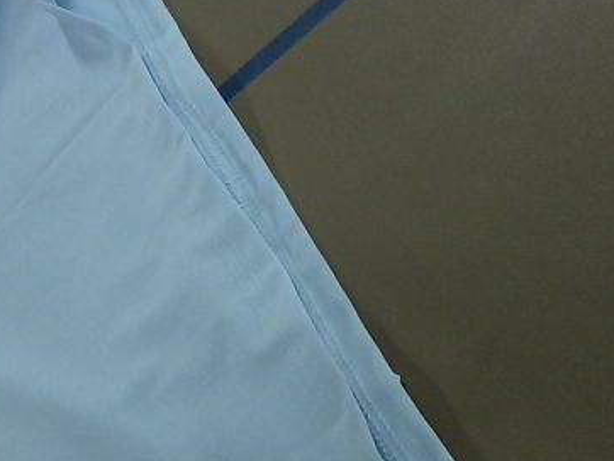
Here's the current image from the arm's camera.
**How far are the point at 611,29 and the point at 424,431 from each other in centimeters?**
Roughly 15.7 centimeters in a straight line.

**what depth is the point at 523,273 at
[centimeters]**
About 27.3 centimeters.

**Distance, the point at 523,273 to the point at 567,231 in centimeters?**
The distance is about 2.1 centimeters.

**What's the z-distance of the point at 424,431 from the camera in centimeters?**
The camera is 27.7 centimeters from the point at 424,431.

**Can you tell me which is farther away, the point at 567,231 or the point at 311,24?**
I think the point at 311,24.

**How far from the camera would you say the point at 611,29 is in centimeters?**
The depth is 27.5 centimeters.

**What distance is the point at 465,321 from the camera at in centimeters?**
28.0 centimeters or so.

